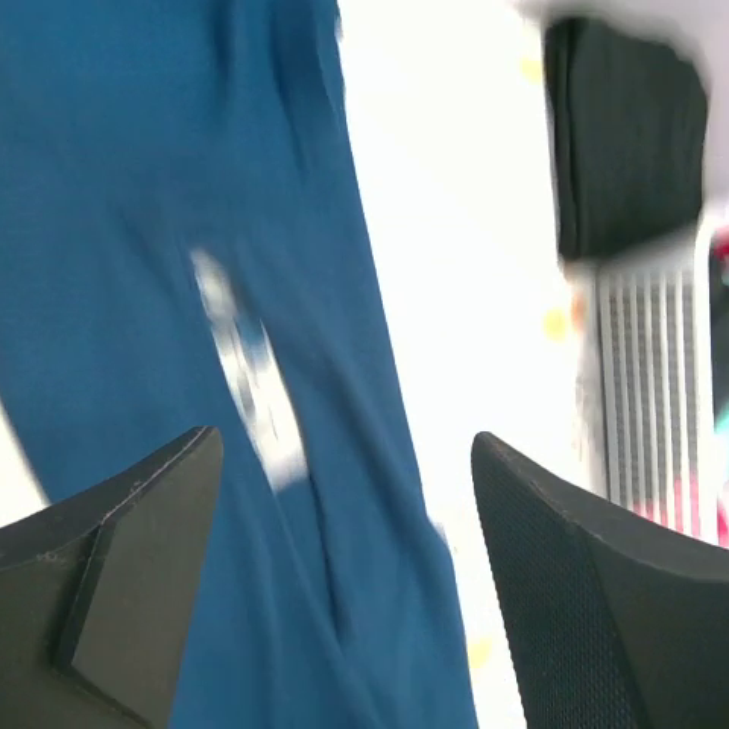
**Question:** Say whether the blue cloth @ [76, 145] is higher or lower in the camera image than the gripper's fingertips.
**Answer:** In the camera image, the blue cloth @ [76, 145] appears higher than the gripper's fingertips.

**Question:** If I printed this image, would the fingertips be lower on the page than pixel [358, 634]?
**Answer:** No.

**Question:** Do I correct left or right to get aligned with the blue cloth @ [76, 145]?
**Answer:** I'm going with left.

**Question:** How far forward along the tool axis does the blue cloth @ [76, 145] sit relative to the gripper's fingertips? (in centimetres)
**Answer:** 15.0 centimetres along the approach axis.

